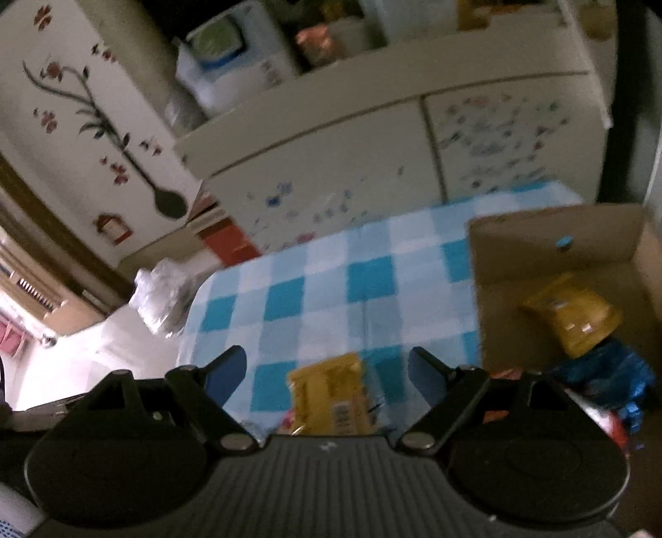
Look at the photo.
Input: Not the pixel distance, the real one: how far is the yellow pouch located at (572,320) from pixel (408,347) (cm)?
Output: Just about 14.9 cm.
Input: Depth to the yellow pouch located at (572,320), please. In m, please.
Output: Roughly 0.174 m from the viewpoint.
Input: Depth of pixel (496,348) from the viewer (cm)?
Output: Its depth is about 22.8 cm.
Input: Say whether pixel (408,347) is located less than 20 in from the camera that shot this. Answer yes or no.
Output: Yes.
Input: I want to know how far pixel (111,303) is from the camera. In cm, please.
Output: The camera is 115.8 cm from pixel (111,303).
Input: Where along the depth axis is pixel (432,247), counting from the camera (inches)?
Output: 12.9 in from the camera.
